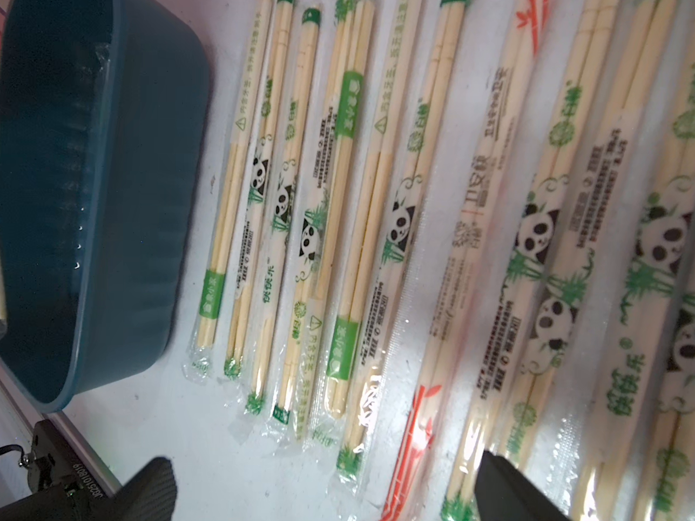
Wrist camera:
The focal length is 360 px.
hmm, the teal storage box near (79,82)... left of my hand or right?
With respect to the fingers, the teal storage box is located on the left.

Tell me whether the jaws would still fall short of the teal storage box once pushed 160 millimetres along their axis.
Yes

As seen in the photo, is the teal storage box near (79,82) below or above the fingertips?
The teal storage box near (79,82) appears above the fingertips in the photo.

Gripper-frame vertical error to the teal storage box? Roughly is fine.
The end-effector-frame vertical offset from the gripper line to the teal storage box comes out to 83 millimetres up.

